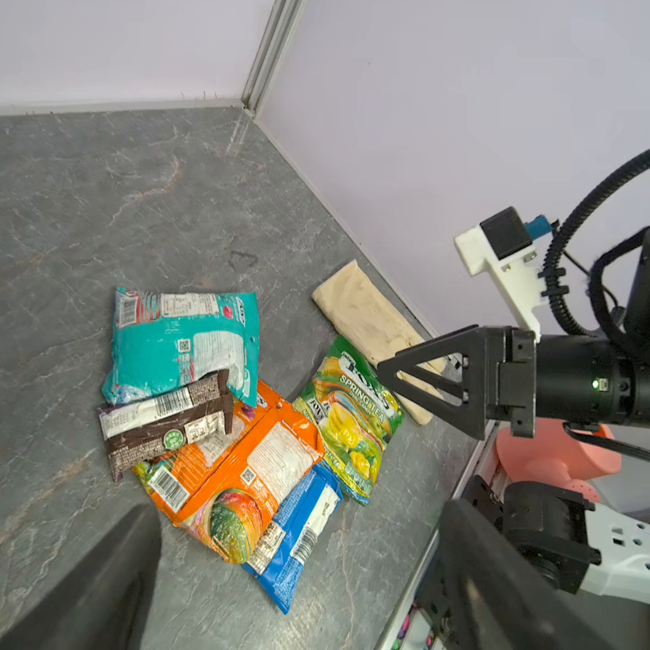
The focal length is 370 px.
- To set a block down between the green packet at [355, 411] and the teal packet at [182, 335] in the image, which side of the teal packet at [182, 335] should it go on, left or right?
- Right
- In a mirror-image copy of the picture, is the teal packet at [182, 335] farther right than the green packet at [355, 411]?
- Yes
